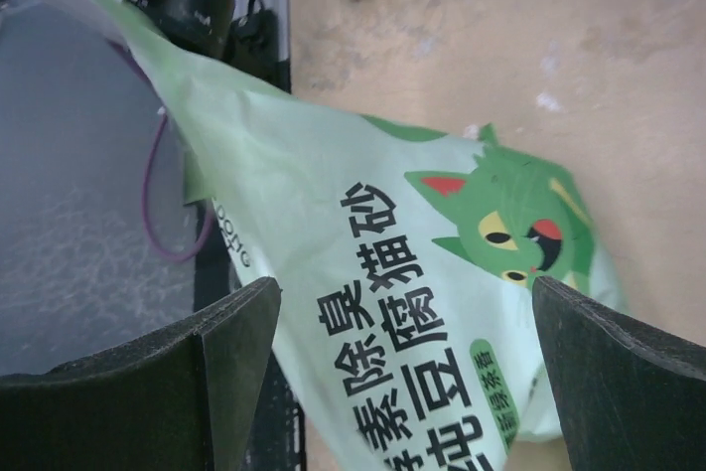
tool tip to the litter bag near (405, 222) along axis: 6.5 cm
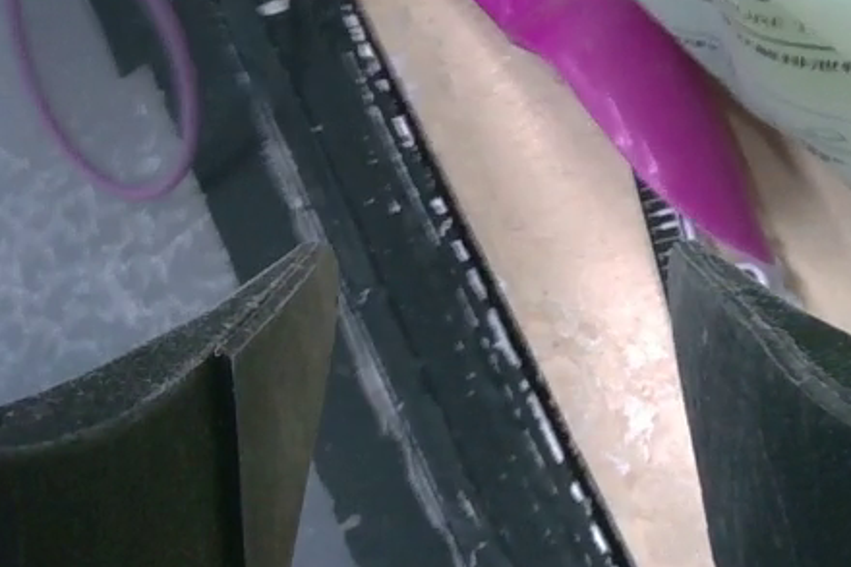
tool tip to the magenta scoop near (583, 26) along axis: 12.5 cm
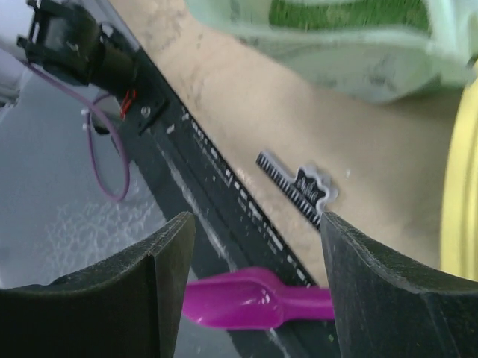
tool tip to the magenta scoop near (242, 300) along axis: 2.9 cm
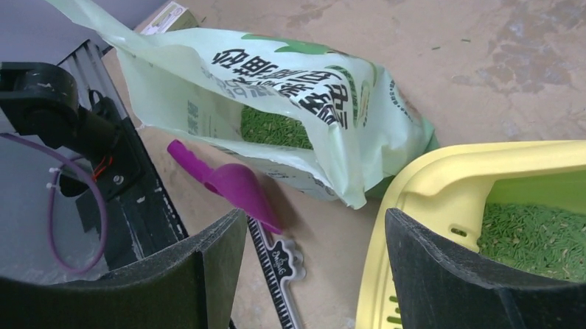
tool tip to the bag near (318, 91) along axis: 7.6 cm
